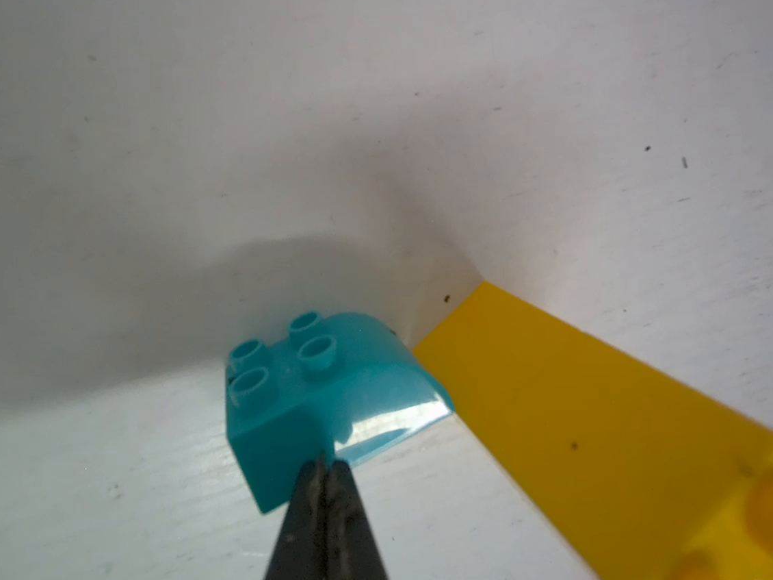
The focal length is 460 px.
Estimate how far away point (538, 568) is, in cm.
15.8
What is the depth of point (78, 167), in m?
0.11
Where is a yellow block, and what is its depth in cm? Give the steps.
Pixel: (675, 490)
Opposite edges: (570, 542), (727, 408)
Apparent size = sqrt((727 - 570)^2 + (542 - 408)^2) = 206 px
Real size: about 3.2 cm
Distance = focal length * real size / apparent size = 460 * 3.2 / 206 = 7.1 cm
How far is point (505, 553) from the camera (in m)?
0.15
